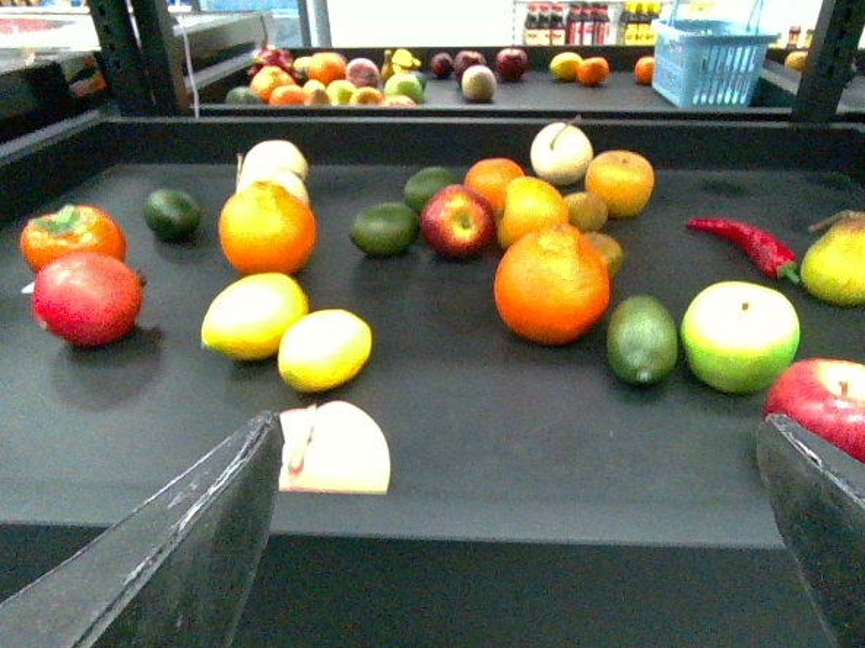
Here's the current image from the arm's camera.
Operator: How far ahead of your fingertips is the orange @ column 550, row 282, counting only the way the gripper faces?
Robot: Looks like 14.4 inches.
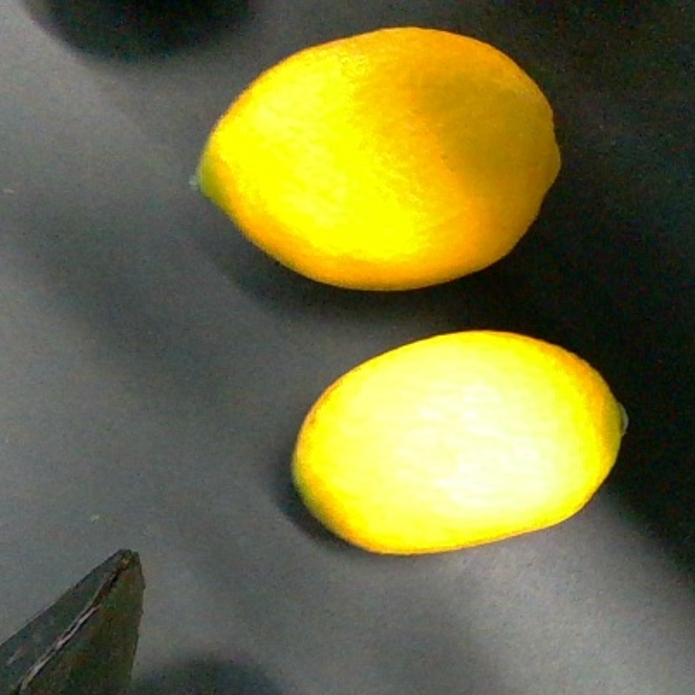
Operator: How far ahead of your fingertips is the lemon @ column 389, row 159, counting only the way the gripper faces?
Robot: Looks like 3.3 inches.
